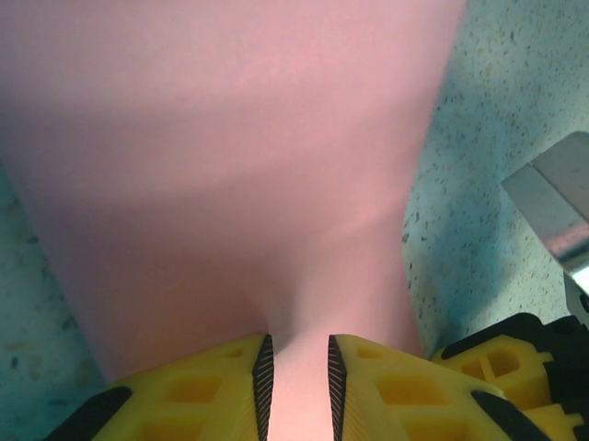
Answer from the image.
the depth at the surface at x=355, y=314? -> 11.7 cm
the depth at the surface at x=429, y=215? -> 13.6 cm
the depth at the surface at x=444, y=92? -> 13.2 cm
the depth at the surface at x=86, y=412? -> 5.6 cm
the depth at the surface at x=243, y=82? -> 8.2 cm
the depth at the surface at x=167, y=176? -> 7.5 cm
